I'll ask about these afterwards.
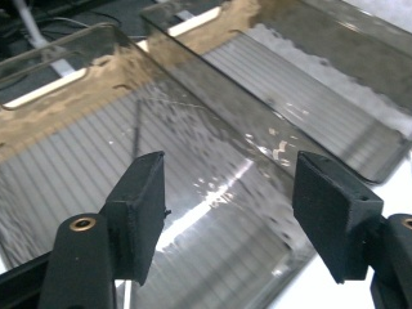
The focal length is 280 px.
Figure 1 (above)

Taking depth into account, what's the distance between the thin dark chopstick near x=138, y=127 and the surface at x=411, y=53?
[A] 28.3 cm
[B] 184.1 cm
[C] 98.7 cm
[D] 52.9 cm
A
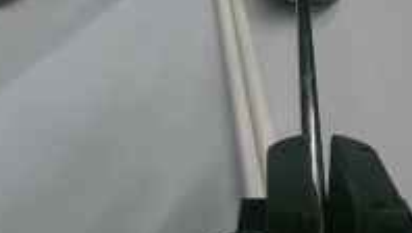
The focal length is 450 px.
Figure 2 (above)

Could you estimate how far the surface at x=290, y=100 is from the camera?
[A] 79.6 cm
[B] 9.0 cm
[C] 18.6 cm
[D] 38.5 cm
C
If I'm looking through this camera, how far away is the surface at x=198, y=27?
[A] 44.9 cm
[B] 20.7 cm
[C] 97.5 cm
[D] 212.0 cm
B
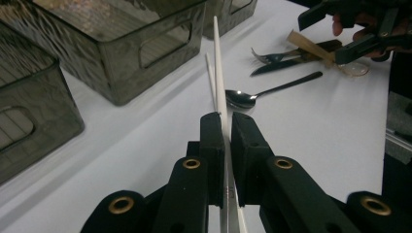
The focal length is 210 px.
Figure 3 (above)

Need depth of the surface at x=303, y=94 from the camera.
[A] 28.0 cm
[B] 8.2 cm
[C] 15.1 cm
A
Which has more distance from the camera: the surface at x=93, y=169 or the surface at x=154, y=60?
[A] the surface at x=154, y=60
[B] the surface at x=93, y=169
A
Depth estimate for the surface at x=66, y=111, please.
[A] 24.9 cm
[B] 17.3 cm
B
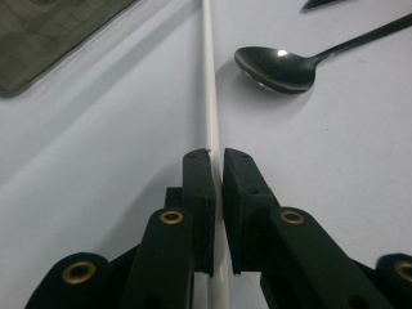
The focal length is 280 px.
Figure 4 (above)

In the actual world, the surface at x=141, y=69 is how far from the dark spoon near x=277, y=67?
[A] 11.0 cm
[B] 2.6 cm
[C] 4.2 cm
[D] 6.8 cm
D
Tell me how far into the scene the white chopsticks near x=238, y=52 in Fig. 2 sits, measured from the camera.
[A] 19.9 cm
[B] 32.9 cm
A
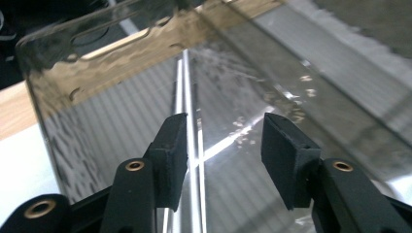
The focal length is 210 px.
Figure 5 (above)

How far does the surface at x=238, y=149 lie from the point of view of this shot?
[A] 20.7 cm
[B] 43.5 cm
A
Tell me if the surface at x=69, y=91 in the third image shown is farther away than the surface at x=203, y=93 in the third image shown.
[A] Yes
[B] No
B
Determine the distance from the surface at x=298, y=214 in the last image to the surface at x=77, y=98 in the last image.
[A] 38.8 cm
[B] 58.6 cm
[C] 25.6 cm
C
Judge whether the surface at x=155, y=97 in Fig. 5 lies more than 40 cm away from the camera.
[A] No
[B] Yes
A
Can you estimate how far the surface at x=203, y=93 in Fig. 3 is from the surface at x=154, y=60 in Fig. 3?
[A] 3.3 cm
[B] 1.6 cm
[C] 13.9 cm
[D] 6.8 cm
D
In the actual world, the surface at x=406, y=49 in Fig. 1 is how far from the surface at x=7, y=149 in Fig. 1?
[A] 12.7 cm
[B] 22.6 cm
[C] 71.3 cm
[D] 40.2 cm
D
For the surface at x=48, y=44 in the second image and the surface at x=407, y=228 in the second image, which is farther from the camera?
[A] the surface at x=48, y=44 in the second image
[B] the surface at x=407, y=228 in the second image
A
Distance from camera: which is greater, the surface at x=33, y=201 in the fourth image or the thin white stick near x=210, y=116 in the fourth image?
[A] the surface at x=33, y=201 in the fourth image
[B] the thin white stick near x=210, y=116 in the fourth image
B
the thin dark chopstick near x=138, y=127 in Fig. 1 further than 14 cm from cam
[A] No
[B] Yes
B
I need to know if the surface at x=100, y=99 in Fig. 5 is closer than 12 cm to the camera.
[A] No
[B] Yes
A
